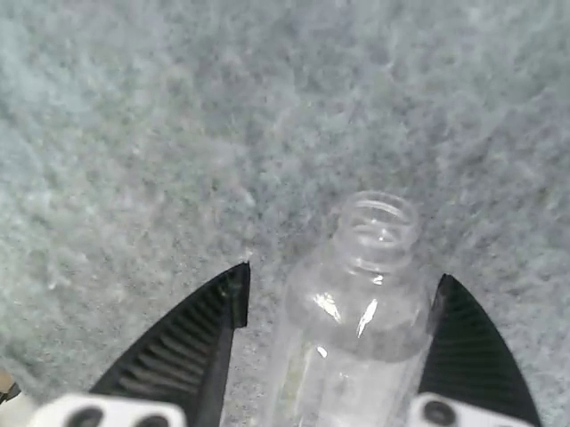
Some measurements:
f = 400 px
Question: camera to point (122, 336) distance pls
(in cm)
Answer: 16.5 cm.

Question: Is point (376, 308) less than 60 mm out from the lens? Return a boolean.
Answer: False

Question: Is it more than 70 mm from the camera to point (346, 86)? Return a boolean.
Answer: True

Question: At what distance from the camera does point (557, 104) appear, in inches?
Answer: 4.2 in.

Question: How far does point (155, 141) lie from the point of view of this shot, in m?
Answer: 0.124 m.

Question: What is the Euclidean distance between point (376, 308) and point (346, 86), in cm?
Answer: 6.8 cm.

